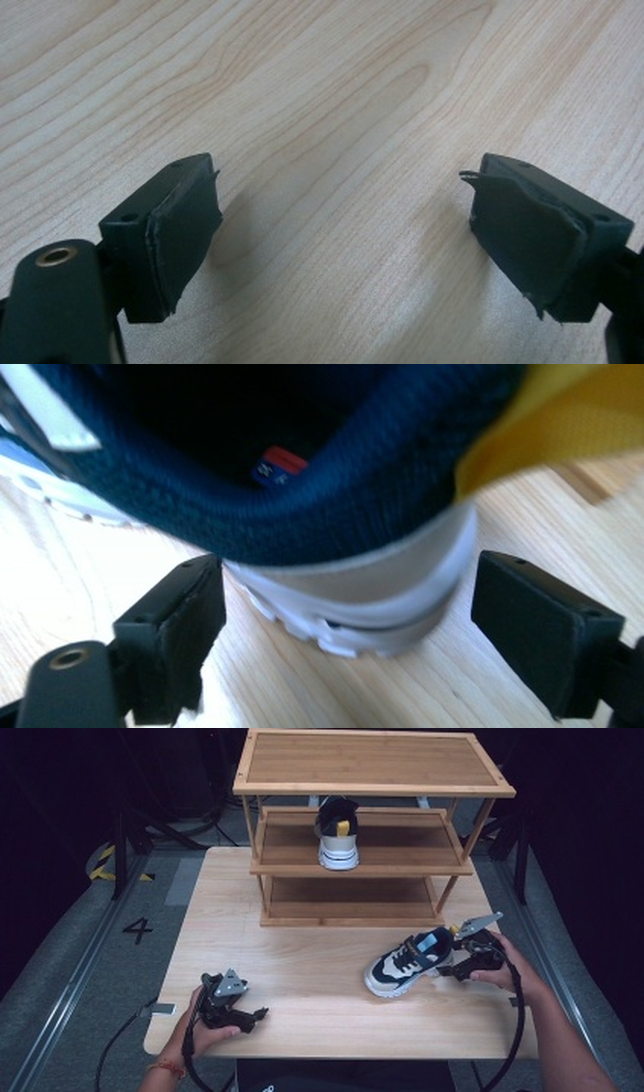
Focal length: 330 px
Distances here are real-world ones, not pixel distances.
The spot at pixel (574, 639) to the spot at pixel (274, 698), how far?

around 9.7 centimeters

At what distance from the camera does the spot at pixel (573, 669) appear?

around 6.1 centimeters

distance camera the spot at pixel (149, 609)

around 6.3 centimeters

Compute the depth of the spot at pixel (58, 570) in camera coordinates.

around 13.4 centimeters

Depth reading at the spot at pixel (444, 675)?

around 12.3 centimeters

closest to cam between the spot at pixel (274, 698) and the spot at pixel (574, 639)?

the spot at pixel (574, 639)

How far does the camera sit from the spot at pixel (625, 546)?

around 13.7 centimeters

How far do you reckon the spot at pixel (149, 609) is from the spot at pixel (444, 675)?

around 10.6 centimeters

